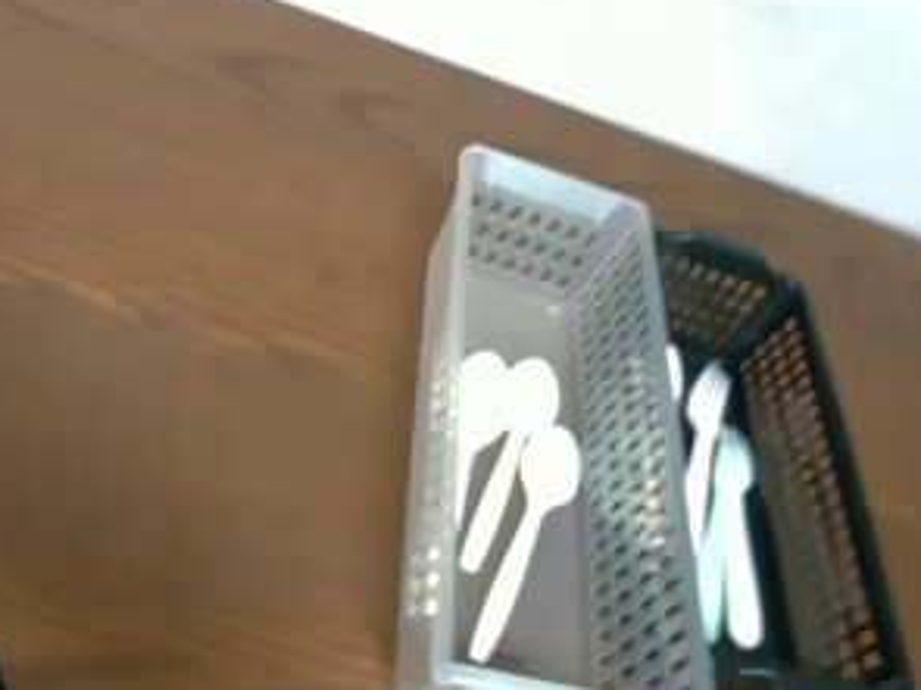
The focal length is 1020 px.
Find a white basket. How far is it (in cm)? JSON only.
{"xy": [532, 254], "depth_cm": 66.0}
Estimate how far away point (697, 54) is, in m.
0.804
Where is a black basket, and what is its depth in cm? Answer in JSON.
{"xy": [794, 426], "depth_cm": 62.1}
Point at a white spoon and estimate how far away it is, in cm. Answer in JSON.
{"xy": [551, 463], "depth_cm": 58.5}
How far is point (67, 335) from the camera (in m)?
0.524
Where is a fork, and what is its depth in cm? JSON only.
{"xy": [710, 385], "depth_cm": 67.9}
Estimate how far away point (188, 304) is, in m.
0.568
